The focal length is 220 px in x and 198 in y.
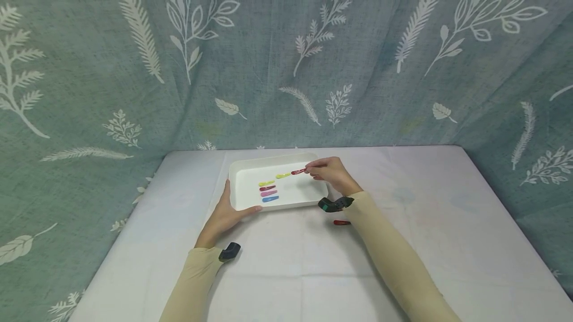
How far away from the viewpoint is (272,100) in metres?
0.589

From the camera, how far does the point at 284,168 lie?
0.676 m

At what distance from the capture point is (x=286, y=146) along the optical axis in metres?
0.739

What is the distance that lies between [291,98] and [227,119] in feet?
0.719

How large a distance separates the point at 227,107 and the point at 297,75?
9.14 inches

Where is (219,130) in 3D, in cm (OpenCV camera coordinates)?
(-25.1, -10.8, 69.9)

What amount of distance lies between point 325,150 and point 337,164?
0.212 meters

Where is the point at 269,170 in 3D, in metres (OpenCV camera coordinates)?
(-0.087, 0.035, 0.674)

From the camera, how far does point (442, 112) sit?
0.625m

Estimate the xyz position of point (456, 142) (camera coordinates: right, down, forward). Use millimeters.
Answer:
(516, -63, 701)

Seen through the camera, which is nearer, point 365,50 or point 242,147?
point 365,50

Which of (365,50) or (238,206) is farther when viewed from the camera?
(238,206)

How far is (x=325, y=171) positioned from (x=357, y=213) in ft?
0.405

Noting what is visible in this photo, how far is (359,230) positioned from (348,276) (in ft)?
0.394

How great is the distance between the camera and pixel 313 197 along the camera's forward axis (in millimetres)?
604

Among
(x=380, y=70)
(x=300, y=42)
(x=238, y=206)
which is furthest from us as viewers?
(x=238, y=206)

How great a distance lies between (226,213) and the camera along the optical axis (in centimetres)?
52.1

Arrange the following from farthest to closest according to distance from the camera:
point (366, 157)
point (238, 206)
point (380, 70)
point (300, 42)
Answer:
1. point (366, 157)
2. point (238, 206)
3. point (380, 70)
4. point (300, 42)

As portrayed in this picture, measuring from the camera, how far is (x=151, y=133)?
0.630m

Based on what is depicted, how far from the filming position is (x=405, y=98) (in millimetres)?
596

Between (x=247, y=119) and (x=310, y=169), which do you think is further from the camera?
(x=247, y=119)

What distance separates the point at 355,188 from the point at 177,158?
2.007ft

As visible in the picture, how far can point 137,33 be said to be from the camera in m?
0.421
